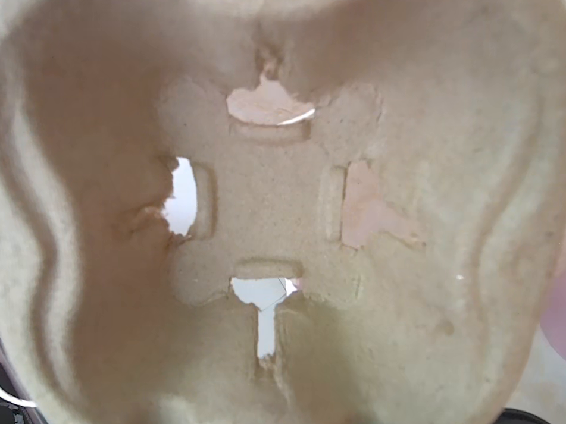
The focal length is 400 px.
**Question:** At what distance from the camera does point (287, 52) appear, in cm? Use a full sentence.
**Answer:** Relative to the camera, point (287, 52) sits at a depth of 7.2 cm.

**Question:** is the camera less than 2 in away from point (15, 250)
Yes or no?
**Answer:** no

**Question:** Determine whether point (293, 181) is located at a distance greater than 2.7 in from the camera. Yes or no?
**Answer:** yes

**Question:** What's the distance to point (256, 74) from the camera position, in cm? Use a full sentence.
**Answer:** The distance between the lens and point (256, 74) is 7.8 cm.

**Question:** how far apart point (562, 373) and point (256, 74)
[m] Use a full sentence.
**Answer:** The 3D distance between point (562, 373) and point (256, 74) comes to 0.458 m.

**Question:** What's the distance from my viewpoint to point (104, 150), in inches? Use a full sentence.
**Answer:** Point (104, 150) sits 3.1 in from the camera.

